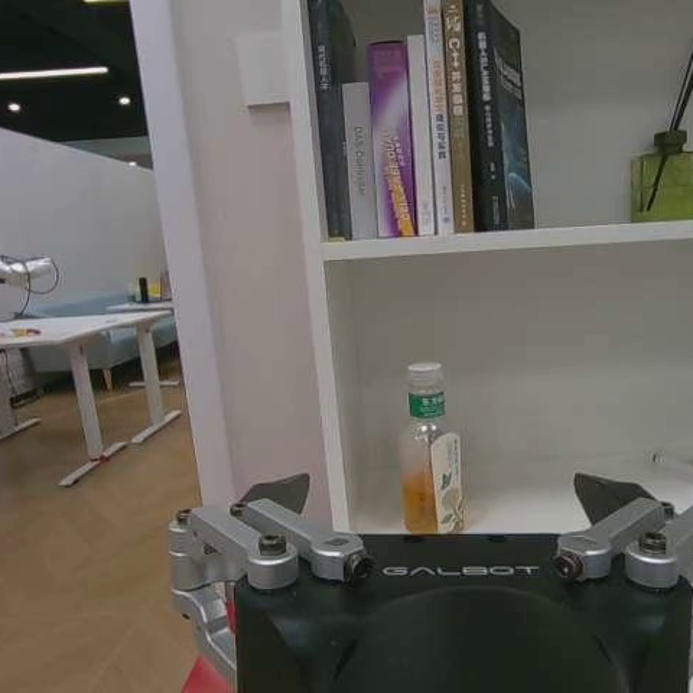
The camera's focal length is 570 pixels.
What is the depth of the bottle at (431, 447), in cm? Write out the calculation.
Physical size ≈ 6.8 cm
Endpoints: (399, 449), (459, 447)
Size in pixels = √((459 − 399)² + (449 − 447)²) = 60 px
Depth = focal length × physical size / size in pixels = 570 × 6.8 / 60 = 64.6 cm
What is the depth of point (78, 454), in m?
3.272
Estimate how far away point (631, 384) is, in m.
0.844
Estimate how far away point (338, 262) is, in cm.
69.2
